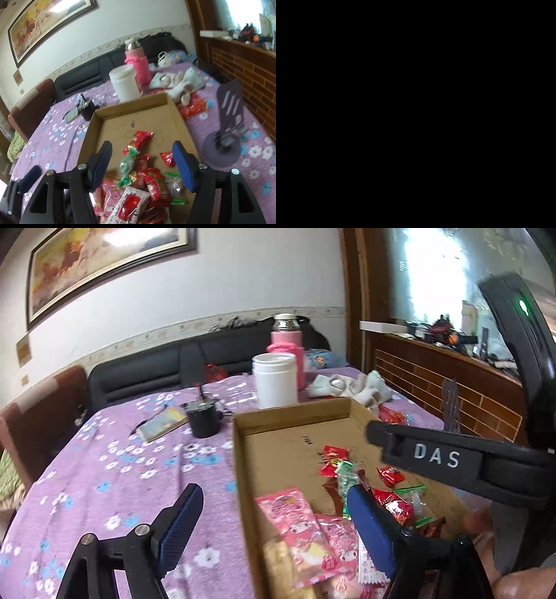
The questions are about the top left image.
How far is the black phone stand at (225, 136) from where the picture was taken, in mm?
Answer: It's about 134 millimetres away.
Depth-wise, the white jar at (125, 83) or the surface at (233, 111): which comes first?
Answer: It's the surface at (233, 111).
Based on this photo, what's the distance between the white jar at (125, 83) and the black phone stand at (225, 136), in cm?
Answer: My estimate is 29.6 centimetres.
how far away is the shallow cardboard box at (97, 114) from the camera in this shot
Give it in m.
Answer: That's 0.323 metres.
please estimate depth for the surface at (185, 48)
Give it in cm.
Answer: 128.5 centimetres.
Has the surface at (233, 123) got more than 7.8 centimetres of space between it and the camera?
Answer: yep
